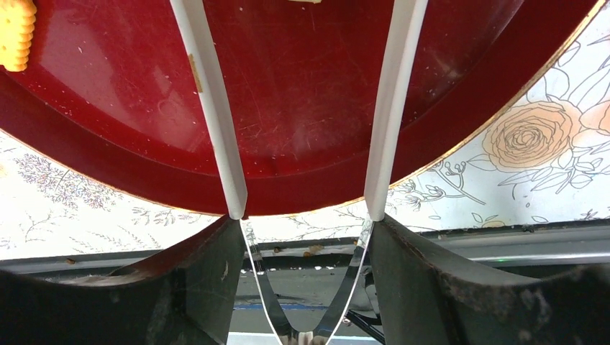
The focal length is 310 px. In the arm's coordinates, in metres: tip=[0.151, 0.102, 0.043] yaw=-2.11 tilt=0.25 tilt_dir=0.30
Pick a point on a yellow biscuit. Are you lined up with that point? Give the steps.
Yellow biscuit: at (16, 54)
Spot straight below the gripper: (318, 168)
Error right in the picture: about -0.152 m
Error up in the picture: about 0.058 m
Picture right, in the arm's axes = (cos(yaw), sin(yaw)) = (cos(-2.11), sin(-2.11)) = (-0.513, -0.858)
Picture up, in the arm's axes = (-sin(yaw), cos(yaw)) = (0.858, -0.513)
Move = error right * picture right + error up * picture up = -0.152 * (-0.513, -0.858) + 0.058 * (0.858, -0.513) = (0.128, 0.101) m
Target = tip + move = (0.151, 0.102) + (0.128, 0.101) = (0.279, 0.203) m
Length of the move = sqrt(0.128^2 + 0.101^2) = 0.163 m
Lined up (within 0.02 m)? 0.163 >= 0.02, so no
